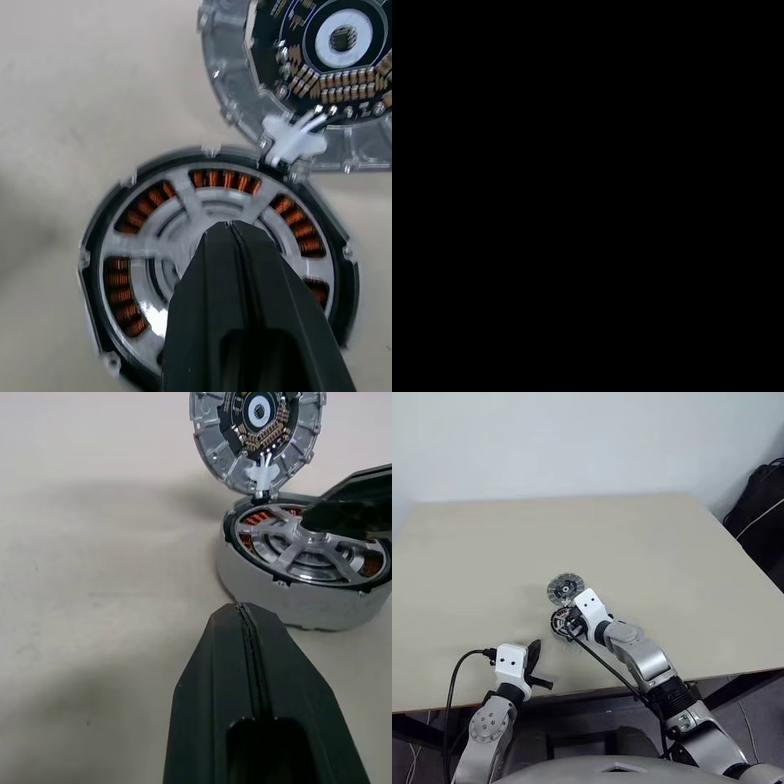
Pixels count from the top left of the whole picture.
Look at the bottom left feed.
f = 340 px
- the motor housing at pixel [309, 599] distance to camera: 147 mm.
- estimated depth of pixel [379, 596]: 147 mm.
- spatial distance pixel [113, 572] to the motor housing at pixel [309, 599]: 101 mm.
